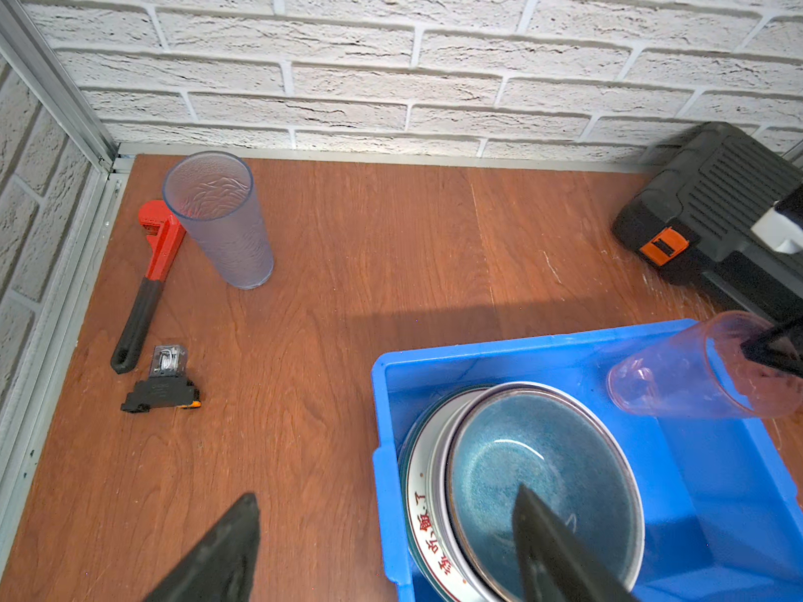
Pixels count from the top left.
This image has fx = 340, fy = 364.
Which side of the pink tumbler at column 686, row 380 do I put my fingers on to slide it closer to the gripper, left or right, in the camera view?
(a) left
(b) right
(b)
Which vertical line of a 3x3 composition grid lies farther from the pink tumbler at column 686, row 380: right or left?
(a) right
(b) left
(b)
